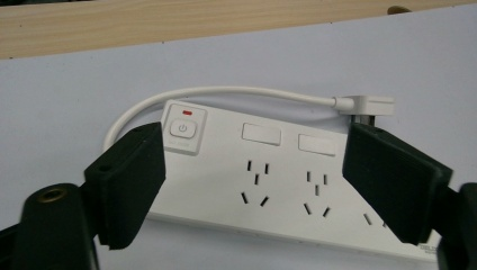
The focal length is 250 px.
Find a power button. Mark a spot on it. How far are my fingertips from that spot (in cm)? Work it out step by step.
Where the fingertips would meet: pixel (260, 139), depth ≈ 11.2 cm
Power button: pixel (182, 126), depth ≈ 17.8 cm
Forward = object depth − fingertip depth = 17.8 − 11.2 = 6.6 cm
Right of the fingertips ≈ -5.0 cm
Down from the fingertips ≈ -0.8 cm
Straight-line distance = √(forward² + right² + down²) = √(6.6² + (-5.0)² + (-0.8)²) = 8.3 cm
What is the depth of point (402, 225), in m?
0.077
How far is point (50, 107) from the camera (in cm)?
19.8
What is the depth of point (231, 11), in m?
0.308
